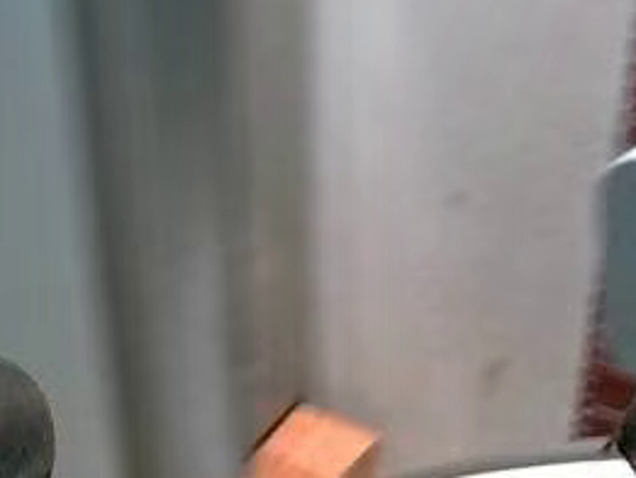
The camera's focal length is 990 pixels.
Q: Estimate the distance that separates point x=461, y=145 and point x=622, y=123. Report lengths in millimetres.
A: Just about 151 mm.
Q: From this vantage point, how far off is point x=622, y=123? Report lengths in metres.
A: 0.865 m from the camera.
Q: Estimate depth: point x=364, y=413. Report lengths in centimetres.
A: Depth: 113.2 cm.
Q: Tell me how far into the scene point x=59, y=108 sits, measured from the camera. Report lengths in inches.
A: About 9.4 in.
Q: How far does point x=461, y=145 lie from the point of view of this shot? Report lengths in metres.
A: 0.953 m from the camera.
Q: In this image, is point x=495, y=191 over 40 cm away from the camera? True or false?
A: true
